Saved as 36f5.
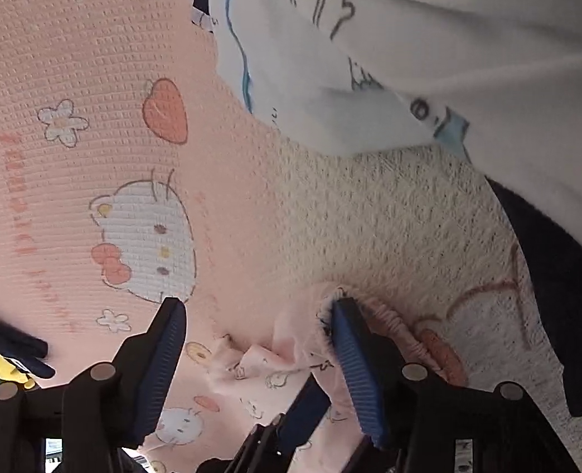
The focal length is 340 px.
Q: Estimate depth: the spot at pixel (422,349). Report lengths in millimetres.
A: about 119 mm
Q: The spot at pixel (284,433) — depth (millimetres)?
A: about 167 mm
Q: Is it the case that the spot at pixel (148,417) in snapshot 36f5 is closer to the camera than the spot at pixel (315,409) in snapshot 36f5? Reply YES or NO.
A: YES
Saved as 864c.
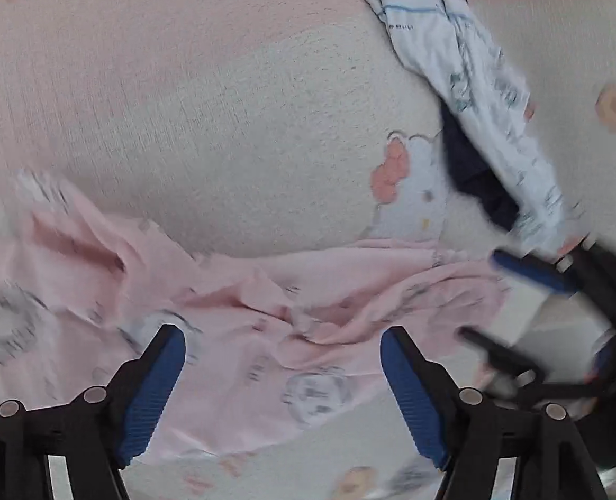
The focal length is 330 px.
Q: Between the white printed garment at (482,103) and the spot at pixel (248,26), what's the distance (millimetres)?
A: about 198 mm
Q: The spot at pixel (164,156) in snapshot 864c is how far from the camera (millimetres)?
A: about 145 mm
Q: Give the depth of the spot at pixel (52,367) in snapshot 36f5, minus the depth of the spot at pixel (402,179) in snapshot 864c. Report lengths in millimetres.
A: 223 mm
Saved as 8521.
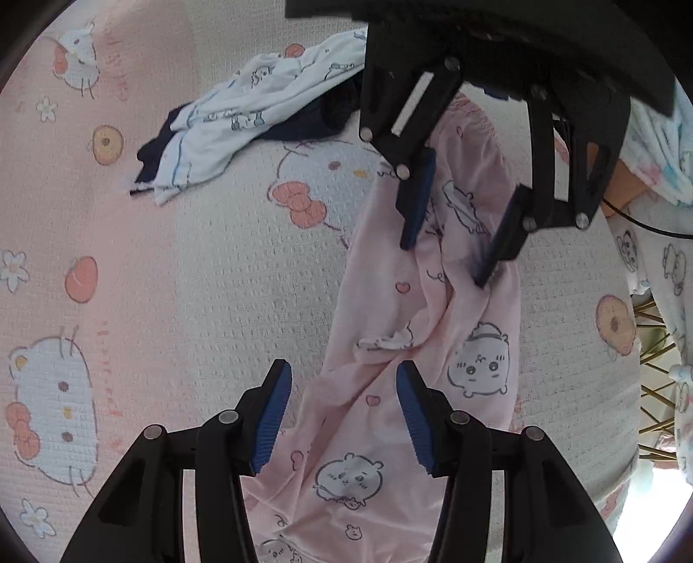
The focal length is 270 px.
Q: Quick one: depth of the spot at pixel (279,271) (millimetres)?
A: about 164 mm
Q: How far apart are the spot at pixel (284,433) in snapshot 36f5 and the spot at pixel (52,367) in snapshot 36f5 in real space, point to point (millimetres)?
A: about 485 mm
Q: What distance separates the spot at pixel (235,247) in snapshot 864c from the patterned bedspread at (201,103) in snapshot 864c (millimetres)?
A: about 78 mm
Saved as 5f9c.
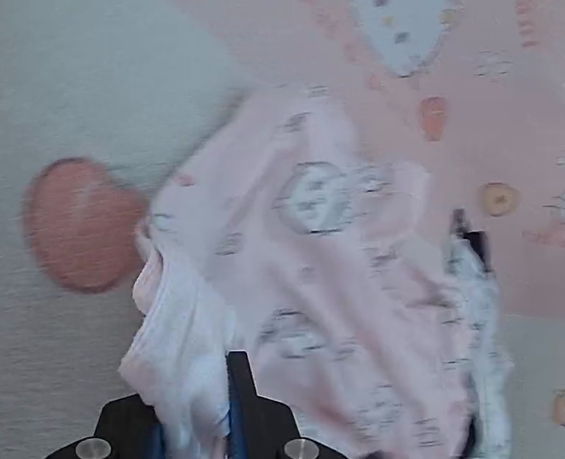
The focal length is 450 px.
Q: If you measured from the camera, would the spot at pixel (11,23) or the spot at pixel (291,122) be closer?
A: the spot at pixel (11,23)
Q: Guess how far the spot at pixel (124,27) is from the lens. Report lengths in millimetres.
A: about 203 mm
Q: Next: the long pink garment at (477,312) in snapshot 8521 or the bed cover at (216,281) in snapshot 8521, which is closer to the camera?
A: the long pink garment
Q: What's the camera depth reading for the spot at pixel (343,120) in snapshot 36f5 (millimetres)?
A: about 93 mm
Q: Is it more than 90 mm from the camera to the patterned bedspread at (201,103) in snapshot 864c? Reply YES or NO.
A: YES
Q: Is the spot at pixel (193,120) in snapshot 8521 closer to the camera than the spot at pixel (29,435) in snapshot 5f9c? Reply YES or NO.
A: NO
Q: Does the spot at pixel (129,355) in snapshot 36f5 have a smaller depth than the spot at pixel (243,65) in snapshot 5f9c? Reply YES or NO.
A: YES
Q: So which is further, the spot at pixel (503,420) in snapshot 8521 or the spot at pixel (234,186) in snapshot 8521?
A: the spot at pixel (234,186) in snapshot 8521
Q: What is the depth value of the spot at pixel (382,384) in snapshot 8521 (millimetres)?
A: about 126 mm
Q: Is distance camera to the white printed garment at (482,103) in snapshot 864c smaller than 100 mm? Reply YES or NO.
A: NO
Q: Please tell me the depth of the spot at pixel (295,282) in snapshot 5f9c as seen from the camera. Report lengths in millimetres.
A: about 233 mm
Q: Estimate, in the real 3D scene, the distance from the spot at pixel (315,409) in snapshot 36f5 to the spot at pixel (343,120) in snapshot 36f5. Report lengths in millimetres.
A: about 146 mm
